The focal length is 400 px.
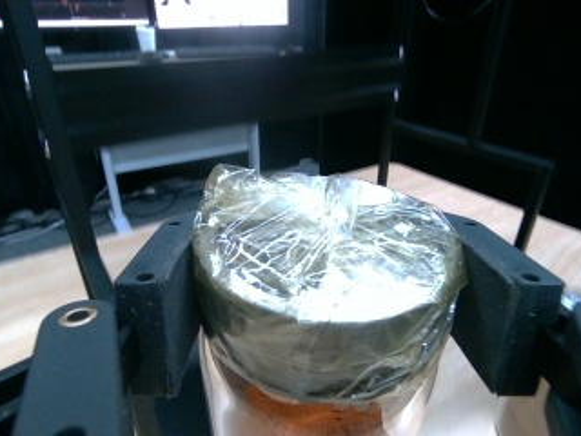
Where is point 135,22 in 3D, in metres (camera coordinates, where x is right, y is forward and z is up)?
(-0.734, 1.830, 0.922)

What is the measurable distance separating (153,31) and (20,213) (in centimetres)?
118.5

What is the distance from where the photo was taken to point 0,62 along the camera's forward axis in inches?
68.69

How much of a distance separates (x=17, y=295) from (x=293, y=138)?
2116 millimetres

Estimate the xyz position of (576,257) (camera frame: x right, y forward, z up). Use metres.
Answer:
(0.331, 0.464, -0.045)

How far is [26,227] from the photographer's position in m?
1.93

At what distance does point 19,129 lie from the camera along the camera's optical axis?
6.150ft

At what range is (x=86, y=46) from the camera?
69.74 inches

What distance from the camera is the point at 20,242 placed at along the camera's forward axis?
1807mm

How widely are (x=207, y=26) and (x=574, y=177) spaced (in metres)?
1.66

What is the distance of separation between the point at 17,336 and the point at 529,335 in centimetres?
37.4

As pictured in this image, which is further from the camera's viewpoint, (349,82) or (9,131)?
(9,131)

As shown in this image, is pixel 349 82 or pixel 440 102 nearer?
pixel 349 82

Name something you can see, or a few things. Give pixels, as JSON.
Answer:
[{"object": "jar", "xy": [325, 273]}]

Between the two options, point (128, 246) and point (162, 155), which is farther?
point (162, 155)

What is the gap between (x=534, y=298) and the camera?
0.241ft

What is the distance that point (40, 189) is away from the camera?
2027 mm

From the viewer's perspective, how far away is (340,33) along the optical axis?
5.120 feet
